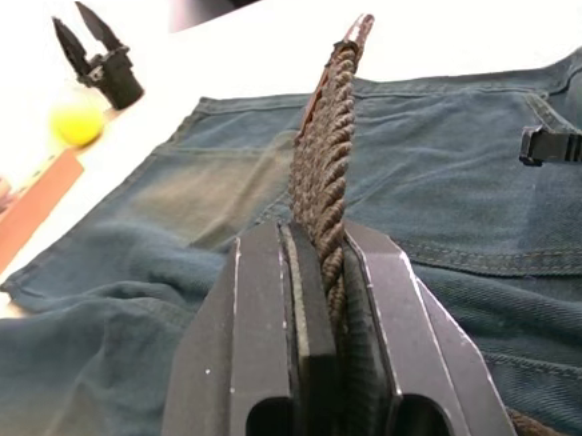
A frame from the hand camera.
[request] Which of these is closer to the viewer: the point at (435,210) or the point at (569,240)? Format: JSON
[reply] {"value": "point at (569,240)"}
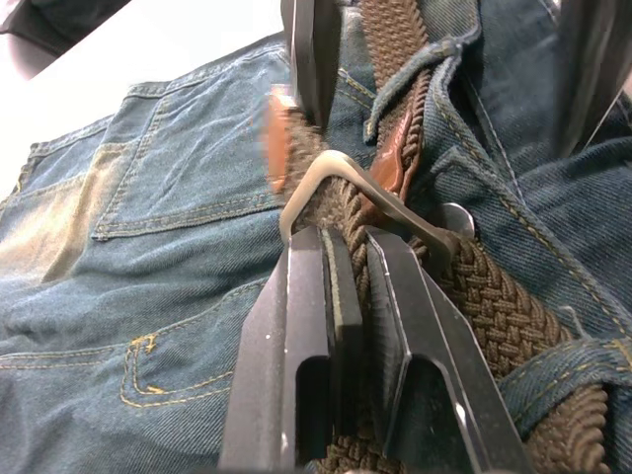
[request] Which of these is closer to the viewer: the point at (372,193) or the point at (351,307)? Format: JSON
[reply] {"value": "point at (351,307)"}
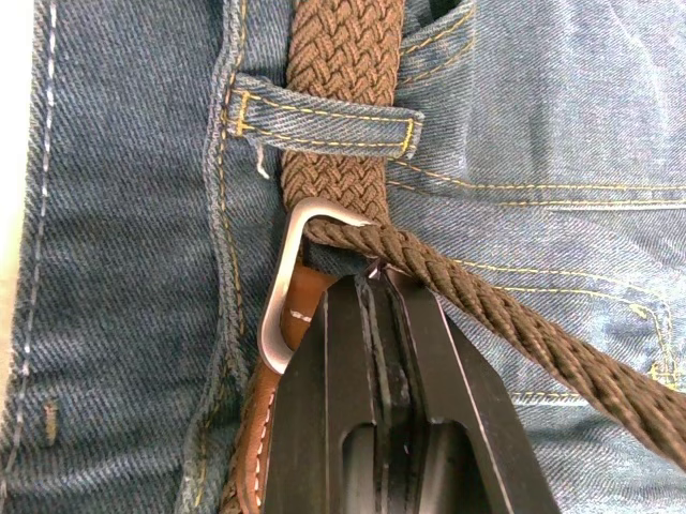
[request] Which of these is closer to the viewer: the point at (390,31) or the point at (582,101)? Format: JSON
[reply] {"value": "point at (390,31)"}
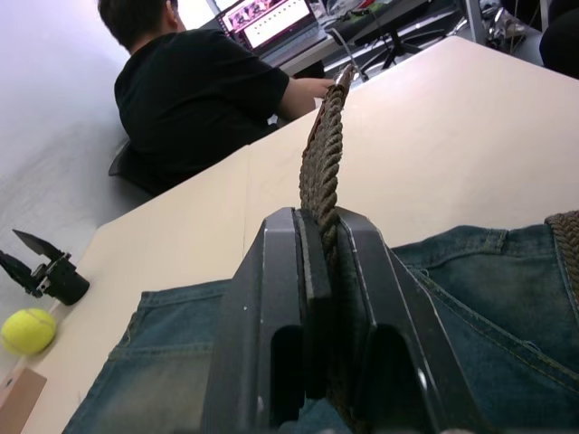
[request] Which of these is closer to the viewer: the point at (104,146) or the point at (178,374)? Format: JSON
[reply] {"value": "point at (178,374)"}
